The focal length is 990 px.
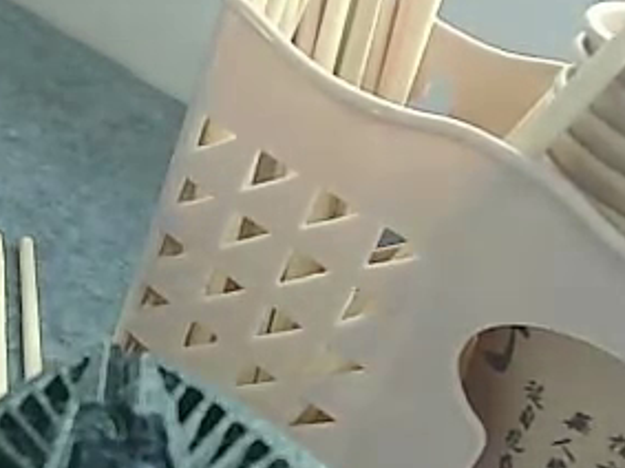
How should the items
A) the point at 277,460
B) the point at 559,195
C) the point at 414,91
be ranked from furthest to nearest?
the point at 414,91 > the point at 559,195 > the point at 277,460

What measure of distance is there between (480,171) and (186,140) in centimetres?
6.9

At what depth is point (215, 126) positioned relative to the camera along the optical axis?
21.6 centimetres

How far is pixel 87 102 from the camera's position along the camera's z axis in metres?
0.49

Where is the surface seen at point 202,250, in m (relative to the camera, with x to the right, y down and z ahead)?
(-0.025, 0.004, 0.226)

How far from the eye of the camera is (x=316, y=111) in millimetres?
198

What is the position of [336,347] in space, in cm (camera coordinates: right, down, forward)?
(0.5, 2.4, 21.6)

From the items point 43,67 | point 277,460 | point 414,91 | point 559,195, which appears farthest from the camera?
point 43,67

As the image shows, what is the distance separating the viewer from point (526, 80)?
247 mm

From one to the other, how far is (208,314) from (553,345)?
75 mm

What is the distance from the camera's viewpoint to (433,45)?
25.4 cm

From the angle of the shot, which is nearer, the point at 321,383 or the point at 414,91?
the point at 321,383

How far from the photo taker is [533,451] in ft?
0.70

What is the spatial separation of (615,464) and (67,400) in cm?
12.6

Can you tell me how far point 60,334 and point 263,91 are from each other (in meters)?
0.17

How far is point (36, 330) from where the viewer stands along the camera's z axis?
0.33 m

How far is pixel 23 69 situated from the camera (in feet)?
1.61

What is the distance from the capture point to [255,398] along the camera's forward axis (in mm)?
231

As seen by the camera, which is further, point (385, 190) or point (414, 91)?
point (414, 91)

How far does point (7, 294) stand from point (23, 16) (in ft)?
0.84

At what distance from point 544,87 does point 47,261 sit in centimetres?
20.2

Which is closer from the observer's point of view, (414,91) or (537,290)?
(537,290)

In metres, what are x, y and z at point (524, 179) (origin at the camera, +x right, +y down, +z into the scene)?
(0.038, -0.010, 0.184)
